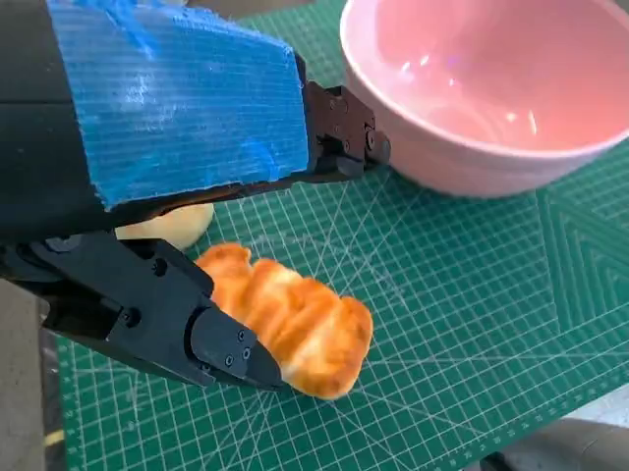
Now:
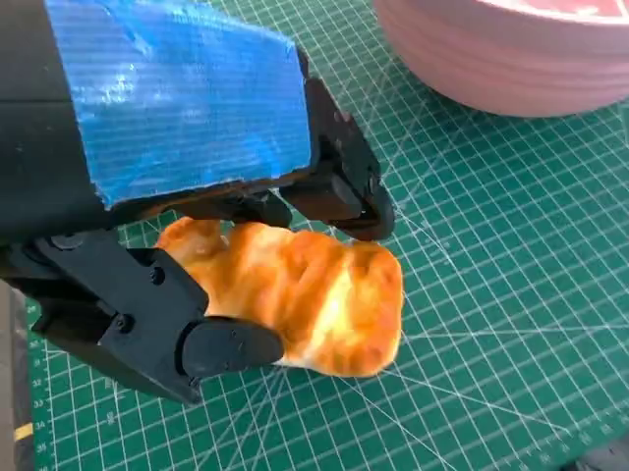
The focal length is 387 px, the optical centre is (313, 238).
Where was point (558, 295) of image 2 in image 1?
[483, 332]
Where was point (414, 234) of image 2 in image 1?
[377, 281]
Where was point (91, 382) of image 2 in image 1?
[114, 396]
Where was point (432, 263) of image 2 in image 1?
[391, 305]
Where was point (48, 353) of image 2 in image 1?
[77, 372]
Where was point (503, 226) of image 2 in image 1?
[445, 277]
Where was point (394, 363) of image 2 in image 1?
[360, 383]
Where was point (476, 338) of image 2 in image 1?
[422, 364]
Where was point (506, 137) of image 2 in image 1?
[449, 208]
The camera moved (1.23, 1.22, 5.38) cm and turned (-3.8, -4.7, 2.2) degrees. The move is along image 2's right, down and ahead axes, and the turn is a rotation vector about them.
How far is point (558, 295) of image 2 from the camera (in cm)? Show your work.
Match in image 1: (483, 332)
Lens distortion: small
Without the rotation = (483, 332) rotated by (3.8, 4.7, -2.2) degrees = (523, 301)
Disparity in x = 523 - 558 = -35 px
Pixels from centre = 523 - 313 = 210 px
Depth = (focal length · move right - pixels from centre · move ahead) / disparity = (387 · 1.23 - 210 · 5.38) / (-35) = (476.01 - 1129.8) / (-35) = -653.79 / (-35) = 18.7 cm
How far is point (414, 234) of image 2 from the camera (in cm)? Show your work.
Match in image 1: (377, 281)
Lens distortion: small
Without the rotation = (377, 281) rotated by (3.8, 4.7, -2.2) degrees = (411, 253)
Disparity in y = 253 - 234 = 19 px
Pixels from centre = 253 - 238 = 15 px
Depth = (focal length · move down - pixels from centre · move ahead) / disparity = (387 · 1.22 - 15 · 5.38) / 19 = (472.14 - 80.7) / 19 = 391.44 / 19 = 20.6 cm
